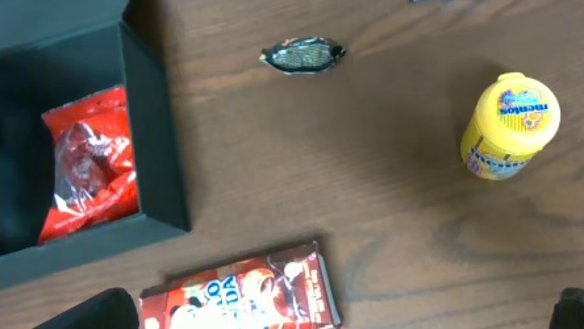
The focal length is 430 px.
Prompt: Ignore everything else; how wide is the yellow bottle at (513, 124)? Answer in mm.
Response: Roughly 55 mm.

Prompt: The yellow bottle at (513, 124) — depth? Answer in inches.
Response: Roughly 12 in.

